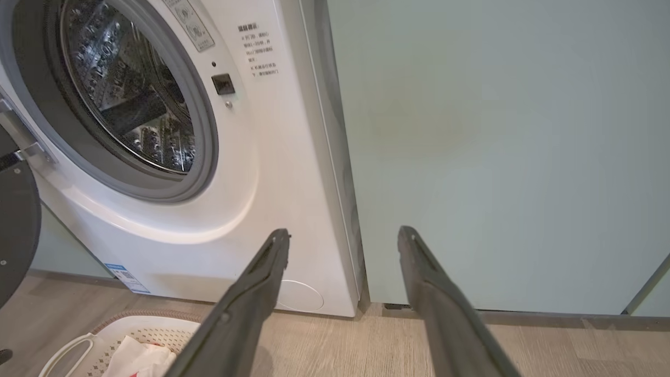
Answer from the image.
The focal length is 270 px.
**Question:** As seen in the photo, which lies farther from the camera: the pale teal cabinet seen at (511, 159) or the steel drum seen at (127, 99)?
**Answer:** The steel drum

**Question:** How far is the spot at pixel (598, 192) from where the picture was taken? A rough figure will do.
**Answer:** Roughly 28 centimetres

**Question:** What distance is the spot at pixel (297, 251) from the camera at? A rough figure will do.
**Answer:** Roughly 43 centimetres

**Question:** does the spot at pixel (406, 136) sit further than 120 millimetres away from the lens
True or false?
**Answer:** True

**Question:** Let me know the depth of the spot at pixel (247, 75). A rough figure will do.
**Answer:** Roughly 28 centimetres

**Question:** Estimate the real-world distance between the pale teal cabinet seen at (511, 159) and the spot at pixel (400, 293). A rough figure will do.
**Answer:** Roughly 28 centimetres

